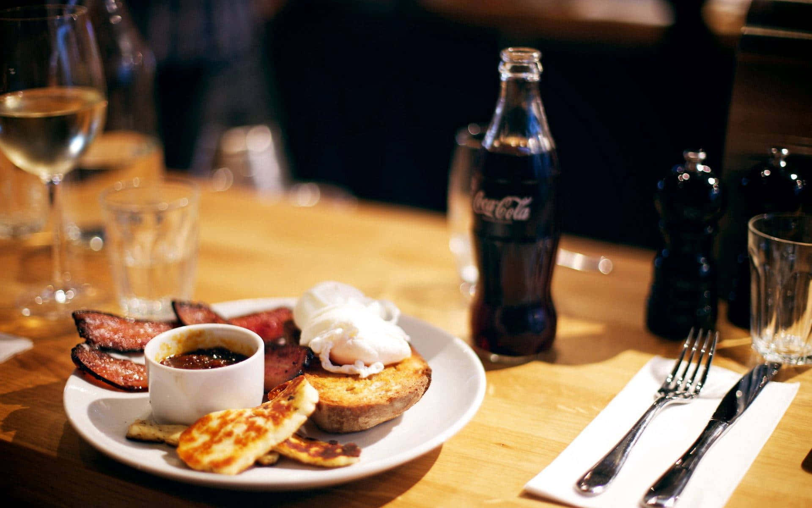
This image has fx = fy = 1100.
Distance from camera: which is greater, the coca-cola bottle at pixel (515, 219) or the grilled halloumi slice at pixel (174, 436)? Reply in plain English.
That would be the coca-cola bottle.

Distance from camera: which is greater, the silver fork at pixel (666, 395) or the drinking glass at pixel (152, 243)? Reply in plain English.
That would be the drinking glass.

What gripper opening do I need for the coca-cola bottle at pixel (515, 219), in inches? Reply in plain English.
Somewhere near 2.3 inches.

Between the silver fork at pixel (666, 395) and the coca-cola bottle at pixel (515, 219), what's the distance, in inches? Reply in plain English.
Roughly 5.9 inches in a straight line.

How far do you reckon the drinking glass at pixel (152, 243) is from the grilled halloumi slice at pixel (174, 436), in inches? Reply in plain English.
Around 9.6 inches, point to point.

